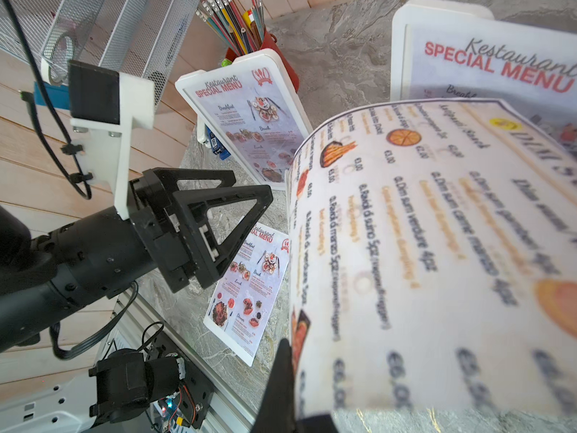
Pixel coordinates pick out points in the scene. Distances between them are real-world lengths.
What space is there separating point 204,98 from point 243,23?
18.8 cm

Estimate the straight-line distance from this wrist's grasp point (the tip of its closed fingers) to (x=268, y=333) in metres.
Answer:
0.34

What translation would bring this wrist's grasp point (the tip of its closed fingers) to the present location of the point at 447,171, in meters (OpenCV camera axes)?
(0.063, -0.067, 0.002)

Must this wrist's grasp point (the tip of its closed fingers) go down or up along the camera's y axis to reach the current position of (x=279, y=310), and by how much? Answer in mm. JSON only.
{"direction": "down", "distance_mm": 95}

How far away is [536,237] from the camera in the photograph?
0.07 metres

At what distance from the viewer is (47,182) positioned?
0.52 m

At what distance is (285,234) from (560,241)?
1.227 feet

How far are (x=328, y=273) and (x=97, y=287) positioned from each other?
0.18m

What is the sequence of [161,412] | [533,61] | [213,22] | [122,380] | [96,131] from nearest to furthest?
[533,61] < [96,131] < [122,380] < [213,22] < [161,412]

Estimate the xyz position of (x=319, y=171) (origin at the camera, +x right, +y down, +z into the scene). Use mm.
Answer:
(16, -23, 128)

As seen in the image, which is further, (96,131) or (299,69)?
(299,69)

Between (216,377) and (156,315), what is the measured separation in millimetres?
233

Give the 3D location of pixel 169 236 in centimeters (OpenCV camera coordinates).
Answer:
(-8.3, 1.3, 17.1)

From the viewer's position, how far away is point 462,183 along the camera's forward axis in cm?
8.9

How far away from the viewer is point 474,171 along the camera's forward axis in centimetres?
9.3

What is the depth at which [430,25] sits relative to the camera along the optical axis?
0.15 m

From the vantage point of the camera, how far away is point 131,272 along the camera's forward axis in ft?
0.61

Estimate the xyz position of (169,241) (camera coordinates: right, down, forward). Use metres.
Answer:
(-0.083, 0.016, 0.170)

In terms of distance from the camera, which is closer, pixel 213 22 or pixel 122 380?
pixel 122 380

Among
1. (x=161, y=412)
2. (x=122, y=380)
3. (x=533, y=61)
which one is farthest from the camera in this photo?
(x=161, y=412)

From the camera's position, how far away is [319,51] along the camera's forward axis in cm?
48.9

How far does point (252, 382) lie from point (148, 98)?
1.328ft

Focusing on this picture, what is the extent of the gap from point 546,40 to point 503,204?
0.344ft

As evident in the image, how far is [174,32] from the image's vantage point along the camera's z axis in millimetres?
534

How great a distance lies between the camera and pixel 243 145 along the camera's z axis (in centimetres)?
37.8

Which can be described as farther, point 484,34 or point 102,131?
point 102,131

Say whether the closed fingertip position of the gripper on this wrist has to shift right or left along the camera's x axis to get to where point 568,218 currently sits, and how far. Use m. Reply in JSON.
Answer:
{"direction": "right", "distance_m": 0.080}
